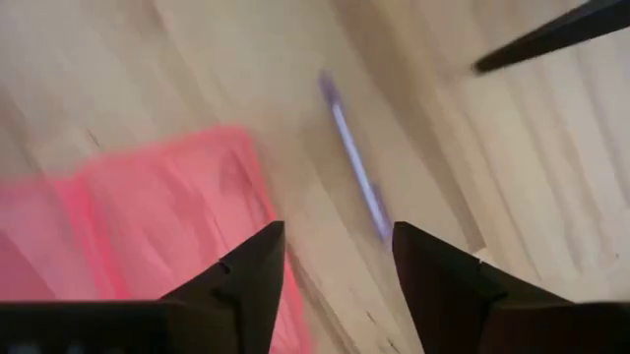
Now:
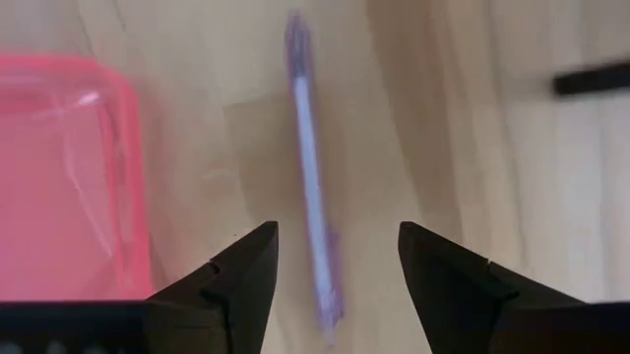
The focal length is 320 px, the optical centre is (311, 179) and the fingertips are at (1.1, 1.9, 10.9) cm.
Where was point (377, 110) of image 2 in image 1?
[381, 108]
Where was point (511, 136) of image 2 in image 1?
[459, 103]
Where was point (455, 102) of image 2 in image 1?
[421, 90]
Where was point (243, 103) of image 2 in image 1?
[306, 127]
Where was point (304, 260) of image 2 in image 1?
[363, 206]
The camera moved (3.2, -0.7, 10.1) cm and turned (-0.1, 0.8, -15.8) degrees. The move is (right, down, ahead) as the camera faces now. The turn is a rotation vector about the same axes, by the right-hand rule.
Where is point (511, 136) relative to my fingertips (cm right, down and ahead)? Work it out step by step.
In image 1: (459, 103)
Lens distortion: small
With the camera's turn undone = (459, 103) rotated by (0.1, -0.8, 15.8) degrees = (469, 145)
Disparity in x = 469 - 511 = -42 px
Pixels from centre = 469 - 311 = 158 px
Depth = (focal length × move right - pixels from centre × move ahead) / disparity = (320 × 3.2 - 158 × 10.1) / (-42) = (1024 - 1595.8) / (-42) = -571.8 / (-42) = 13.6 cm
Right of the camera = (x - centre x) × depth / focal length = (511 - 311) × 13.6 / 320 = 8.5 cm
Down from the camera = (y - centre y) × depth / focal length = (136 - 179) × 13.6 / 320 = -1.8 cm
From the fingertips = (right, down, depth) - fingertips = (8.5, -1.8, 13.6) - (1.1, 1.9, 10.9) = (7.4, -3.7, 2.7) cm
Between the fingers? no
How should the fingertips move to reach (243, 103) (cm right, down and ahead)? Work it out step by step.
In image 1: (306, 127)
Lens distortion: small
With the camera's turn undone = (306, 127) rotated by (0.1, -0.8, 15.8) degrees = (316, 126)
Disparity in x = 316 - 243 = 73 px
Pixels from centre = 316 - 311 = 5 px
Depth = (focal length × move right - pixels from centre × move ahead) / disparity = (320 × 3.2 - 5 × 10.1) / 73 = (1024 - 50.5) / 73 = 973.5 / 73 = 13.3 cm
Right of the camera = (x - centre x) × depth / focal length = (243 - 311) × 13.3 / 320 = -2.8 cm
Down from the camera = (y - centre y) × depth / focal length = (103 - 179) × 13.3 / 320 = -3.2 cm
From the fingertips = (right, down, depth) - fingertips = (-2.8, -3.2, 13.3) - (1.1, 1.9, 10.9) = (-3.9, -5.1, 2.4) cm
Between the fingers? no
